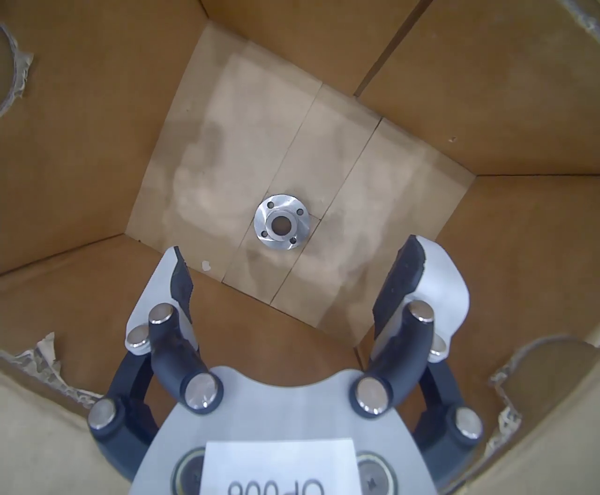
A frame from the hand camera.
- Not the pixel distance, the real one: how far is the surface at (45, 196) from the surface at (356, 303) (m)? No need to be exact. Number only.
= 0.27
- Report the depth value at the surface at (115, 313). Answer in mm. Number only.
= 146
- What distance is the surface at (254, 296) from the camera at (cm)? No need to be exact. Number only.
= 25
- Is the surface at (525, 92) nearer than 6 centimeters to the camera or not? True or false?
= False
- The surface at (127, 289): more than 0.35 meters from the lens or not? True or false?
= False
